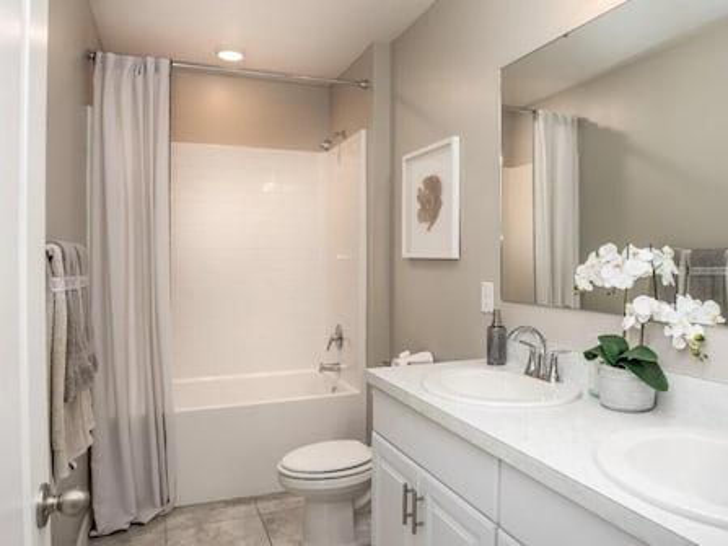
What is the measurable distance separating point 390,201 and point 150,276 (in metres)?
1.32

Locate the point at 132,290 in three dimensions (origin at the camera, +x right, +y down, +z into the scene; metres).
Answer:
(-1.14, 0.09, 2.77)

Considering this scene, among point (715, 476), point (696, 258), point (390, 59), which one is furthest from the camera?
point (390, 59)

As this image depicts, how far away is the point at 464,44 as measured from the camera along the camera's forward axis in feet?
7.69

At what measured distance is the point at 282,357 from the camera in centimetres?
401

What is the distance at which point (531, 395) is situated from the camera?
1.69 metres

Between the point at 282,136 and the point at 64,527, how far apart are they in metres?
2.76

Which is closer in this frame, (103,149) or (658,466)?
(658,466)

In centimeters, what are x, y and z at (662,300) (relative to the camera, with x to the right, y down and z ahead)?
(80, 7, 143)

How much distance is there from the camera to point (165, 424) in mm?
2867

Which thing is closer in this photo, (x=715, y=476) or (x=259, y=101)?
(x=715, y=476)

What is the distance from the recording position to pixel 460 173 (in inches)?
93.1

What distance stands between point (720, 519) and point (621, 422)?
1.73 ft

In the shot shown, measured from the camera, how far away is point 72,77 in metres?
2.33

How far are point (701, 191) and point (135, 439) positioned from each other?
2672 mm

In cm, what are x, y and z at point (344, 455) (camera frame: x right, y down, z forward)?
(-9, 83, 252)

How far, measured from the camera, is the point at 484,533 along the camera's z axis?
1266 mm

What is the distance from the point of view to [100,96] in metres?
2.71

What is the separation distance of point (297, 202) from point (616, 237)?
2761 mm

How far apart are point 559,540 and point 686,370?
60 centimetres

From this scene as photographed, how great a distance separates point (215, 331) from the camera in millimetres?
3861

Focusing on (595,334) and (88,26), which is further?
(88,26)

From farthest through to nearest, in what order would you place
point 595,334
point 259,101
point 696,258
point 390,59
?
point 259,101 > point 390,59 > point 595,334 > point 696,258
